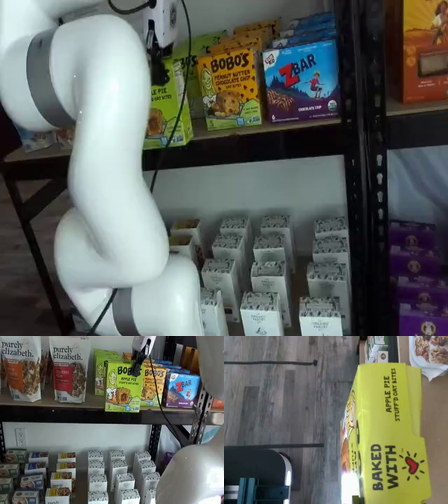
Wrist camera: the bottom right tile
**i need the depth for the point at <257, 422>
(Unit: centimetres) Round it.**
107 cm

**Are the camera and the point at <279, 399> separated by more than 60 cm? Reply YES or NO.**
YES

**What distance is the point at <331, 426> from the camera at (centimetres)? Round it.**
107 cm

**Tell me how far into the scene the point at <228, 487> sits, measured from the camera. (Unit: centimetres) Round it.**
66 cm

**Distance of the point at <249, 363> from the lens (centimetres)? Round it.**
118 cm

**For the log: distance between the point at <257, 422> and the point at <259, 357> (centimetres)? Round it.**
39 cm

